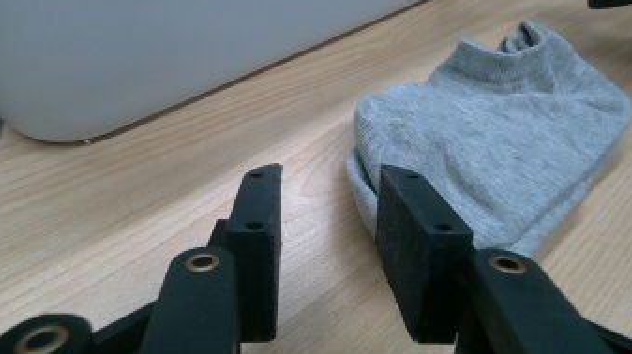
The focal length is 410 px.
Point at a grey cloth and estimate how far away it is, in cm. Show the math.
Pixel: (507, 130)
Opposite edges: (407, 82), (563, 218)
Size in the image = √((563 - 407)² + (218 - 82)²) = 207 px
Real size ≈ 8.1 cm
Distance = focal length × real size / size in the image = 410 × 8.1 / 207 = 16.0 cm
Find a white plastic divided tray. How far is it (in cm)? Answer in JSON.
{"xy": [90, 36], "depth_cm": 13.0}
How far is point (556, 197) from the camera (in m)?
0.151
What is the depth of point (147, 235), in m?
0.137
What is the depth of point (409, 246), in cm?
8.1
